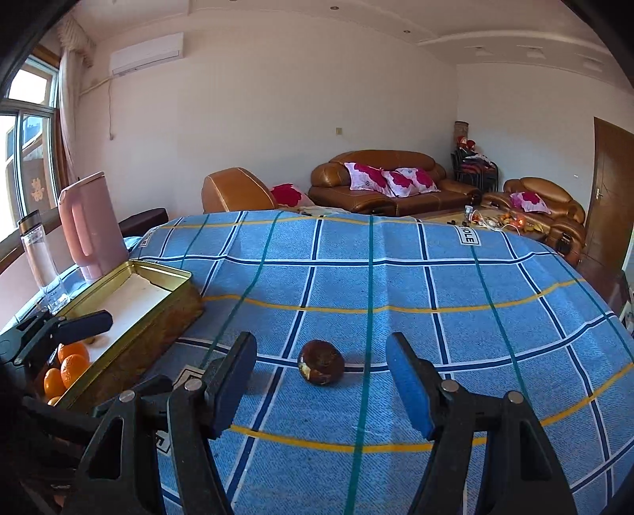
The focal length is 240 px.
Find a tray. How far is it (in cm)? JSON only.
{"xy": [124, 360], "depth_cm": 17.0}
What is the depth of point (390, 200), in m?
2.118
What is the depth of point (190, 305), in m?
0.264
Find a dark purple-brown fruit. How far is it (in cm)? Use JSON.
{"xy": [320, 362], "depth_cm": 18.8}
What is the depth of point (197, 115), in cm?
180.4
